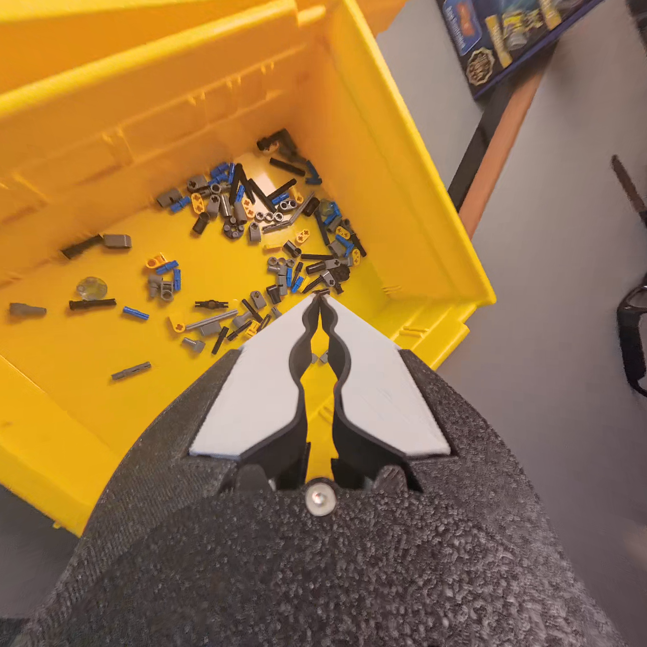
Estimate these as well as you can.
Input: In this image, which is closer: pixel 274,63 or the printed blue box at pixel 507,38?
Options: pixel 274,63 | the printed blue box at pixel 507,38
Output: pixel 274,63
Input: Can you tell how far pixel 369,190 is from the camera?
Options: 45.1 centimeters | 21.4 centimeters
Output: 21.4 centimeters
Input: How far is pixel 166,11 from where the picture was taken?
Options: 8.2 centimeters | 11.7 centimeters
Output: 11.7 centimeters
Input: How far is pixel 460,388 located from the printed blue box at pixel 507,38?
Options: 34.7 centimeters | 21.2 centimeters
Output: 34.7 centimeters
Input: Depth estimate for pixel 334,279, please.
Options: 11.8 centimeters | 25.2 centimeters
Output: 25.2 centimeters
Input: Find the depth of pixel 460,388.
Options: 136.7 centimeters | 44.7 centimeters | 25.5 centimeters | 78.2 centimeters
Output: 25.5 centimeters
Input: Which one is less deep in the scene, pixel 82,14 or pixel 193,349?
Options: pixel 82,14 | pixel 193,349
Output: pixel 82,14
